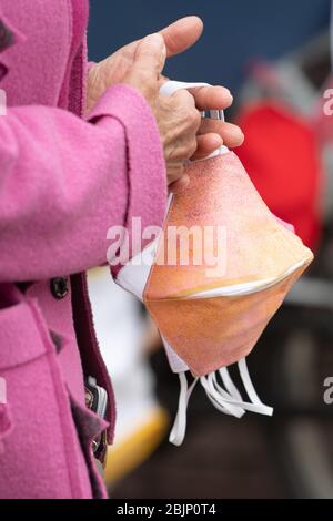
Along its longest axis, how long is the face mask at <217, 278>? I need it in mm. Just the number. 300
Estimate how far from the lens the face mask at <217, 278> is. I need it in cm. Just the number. 138.0
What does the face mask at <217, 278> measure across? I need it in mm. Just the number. 146
